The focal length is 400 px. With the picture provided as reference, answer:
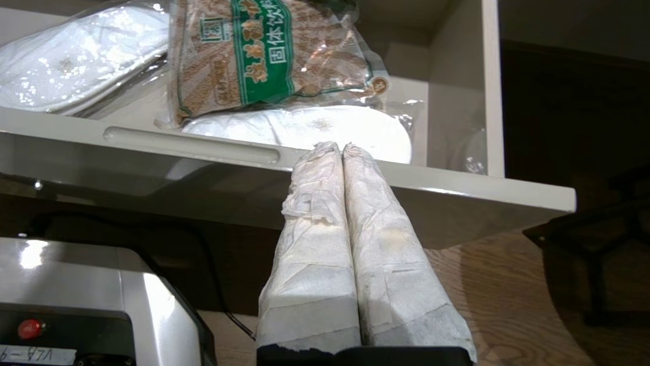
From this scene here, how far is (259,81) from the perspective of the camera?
461 millimetres

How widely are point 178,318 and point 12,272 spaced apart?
24.5cm

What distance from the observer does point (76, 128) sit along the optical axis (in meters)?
0.254

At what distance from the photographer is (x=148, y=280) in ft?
1.860

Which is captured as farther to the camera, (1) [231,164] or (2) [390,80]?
(2) [390,80]

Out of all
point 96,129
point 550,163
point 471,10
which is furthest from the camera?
point 550,163

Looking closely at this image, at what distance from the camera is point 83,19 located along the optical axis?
47.4cm

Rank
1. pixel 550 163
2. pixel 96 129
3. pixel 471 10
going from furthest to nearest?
pixel 550 163
pixel 471 10
pixel 96 129

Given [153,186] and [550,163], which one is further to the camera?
[550,163]

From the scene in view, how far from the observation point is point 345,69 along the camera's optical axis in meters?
0.494

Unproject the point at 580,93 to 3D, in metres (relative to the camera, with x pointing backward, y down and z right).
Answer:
(-1.074, -0.238, 0.673)

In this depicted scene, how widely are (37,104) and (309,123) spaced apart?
1.020 feet

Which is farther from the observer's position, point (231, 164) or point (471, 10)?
point (471, 10)

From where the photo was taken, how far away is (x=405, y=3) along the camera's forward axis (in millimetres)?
523

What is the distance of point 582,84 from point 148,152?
3.861 ft

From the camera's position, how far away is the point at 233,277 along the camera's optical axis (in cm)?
83.0

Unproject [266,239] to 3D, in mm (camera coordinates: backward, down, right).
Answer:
(-860, 123, -129)

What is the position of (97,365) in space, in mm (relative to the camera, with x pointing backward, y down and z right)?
(-540, 256, -319)

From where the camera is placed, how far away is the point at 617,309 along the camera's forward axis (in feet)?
3.158

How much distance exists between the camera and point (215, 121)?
0.469 m

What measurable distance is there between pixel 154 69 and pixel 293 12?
192 mm

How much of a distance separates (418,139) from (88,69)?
41.3 cm

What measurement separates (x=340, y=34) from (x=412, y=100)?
5.18 inches
